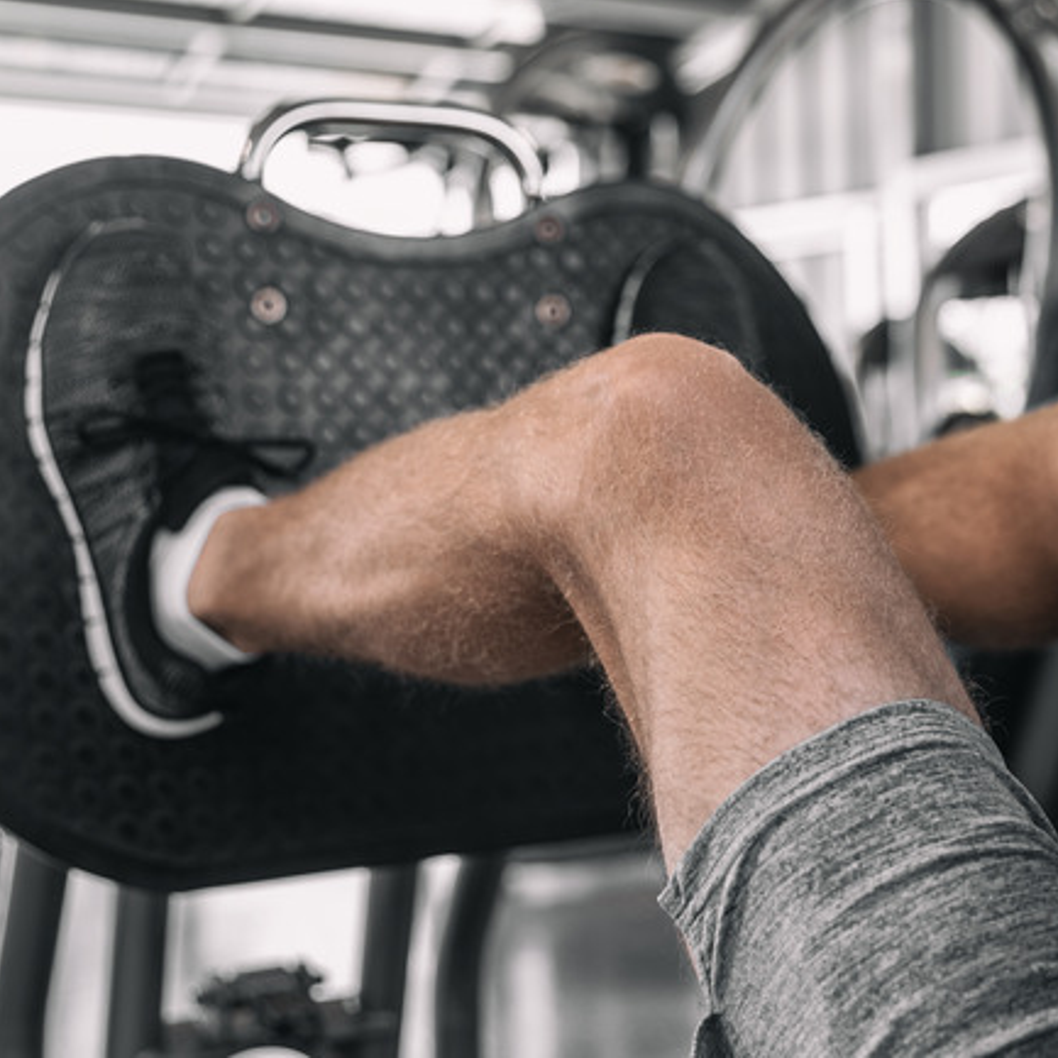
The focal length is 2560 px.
- true length of the shoe sole at pixel (74, 524) (m): 0.3
- the curved metal tube at pixel (394, 128) overall length (m): 0.2
- camera depth of the rubber mat (m): 1.6
- closer to camera (the shoe sole at pixel (74, 524) vs the curved metal tube at pixel (394, 128)): shoe sole
